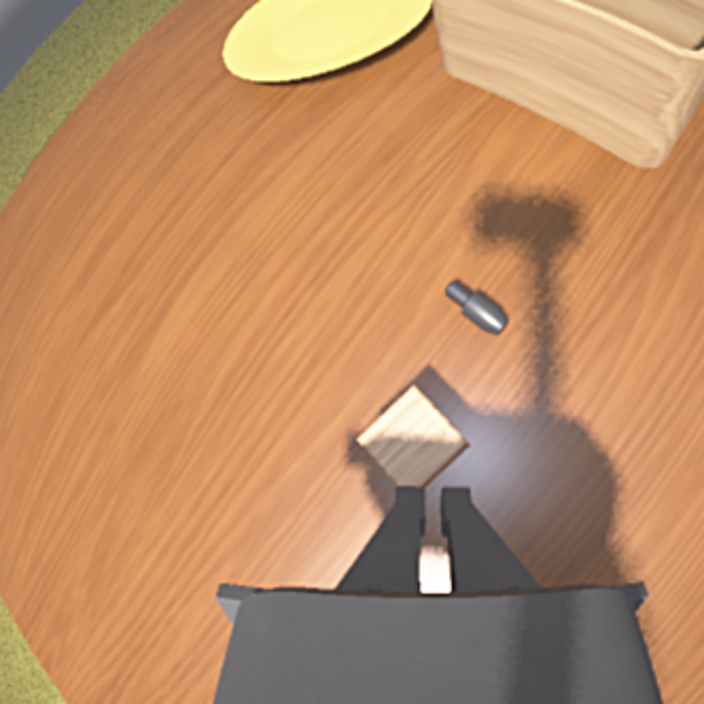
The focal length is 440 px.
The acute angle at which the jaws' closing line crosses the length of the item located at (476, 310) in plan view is 41°.
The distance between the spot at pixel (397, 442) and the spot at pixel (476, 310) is 7 centimetres.
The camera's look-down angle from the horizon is 68°.
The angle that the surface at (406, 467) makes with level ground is 0°.
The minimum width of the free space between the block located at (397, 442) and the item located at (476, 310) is 4 centimetres.
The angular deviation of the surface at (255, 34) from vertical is 68°.
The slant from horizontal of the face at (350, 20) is 0°.
